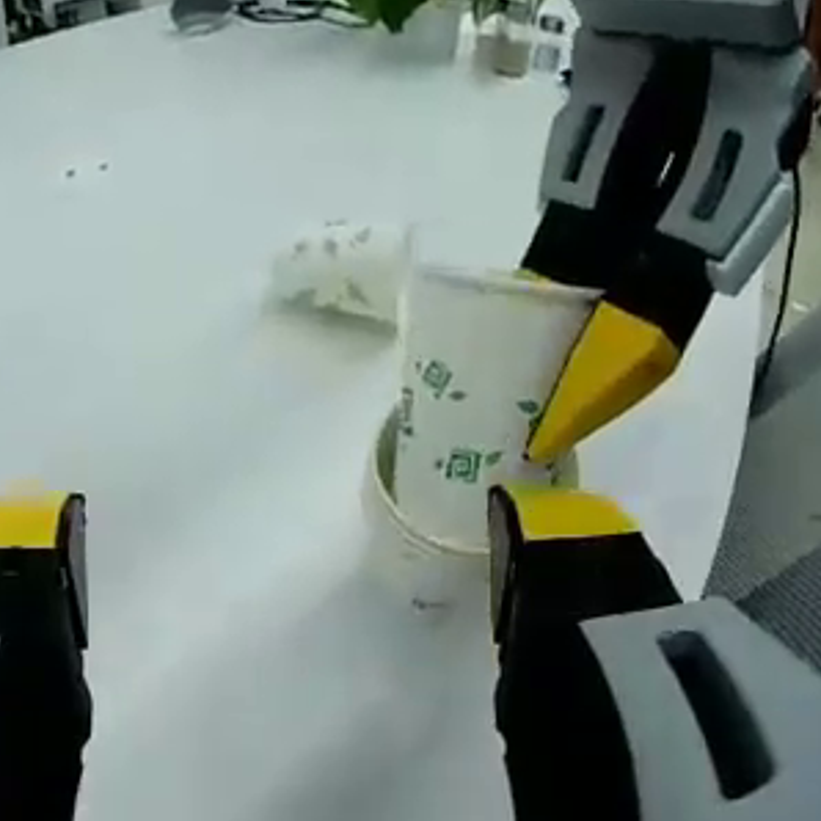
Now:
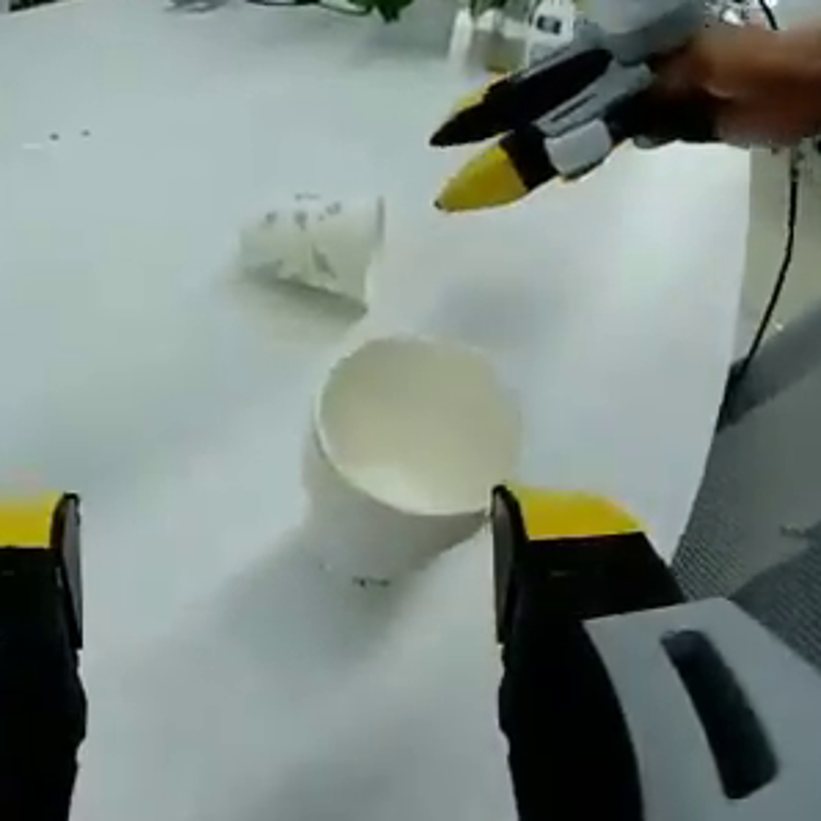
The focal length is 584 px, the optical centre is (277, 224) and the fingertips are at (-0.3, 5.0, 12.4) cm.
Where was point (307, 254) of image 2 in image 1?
[340, 282]
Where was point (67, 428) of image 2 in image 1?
[100, 465]
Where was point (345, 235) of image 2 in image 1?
[376, 260]
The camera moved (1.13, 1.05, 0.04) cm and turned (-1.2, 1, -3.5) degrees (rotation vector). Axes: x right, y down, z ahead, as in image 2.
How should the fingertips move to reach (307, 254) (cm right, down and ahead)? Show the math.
Same point in image 1: (340, 282)
Lens distortion: too large to triangulate
Estimated depth ~ 35.7 cm
Right of the camera = (x - centre x) * depth / focal length = (307 - 277) * 35.7 / 584 = 1.8 cm
Down from the camera = (y - centre y) * depth / focal length = (254 - 224) * 35.7 / 584 = 1.8 cm
Offset = (right, down, depth) - fingertips = (1.8, 1.8, 35.7) - (-0.3, 5.0, 12.4) = (2.1, -3.2, 23.3) cm
Between the fingers? no
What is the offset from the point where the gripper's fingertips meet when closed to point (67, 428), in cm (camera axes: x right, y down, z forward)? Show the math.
Same point in image 1: (100, 465)
Lens distortion: too large to triangulate
Estimated depth ~ 28.2 cm
Right of the camera ~ -11.1 cm
Down from the camera ~ 10.8 cm
Offset = (right, down, depth) - fingertips = (-11.1, 10.8, 28.2) - (-0.3, 5.0, 12.4) = (-10.8, 5.8, 15.8) cm
Between the fingers? no
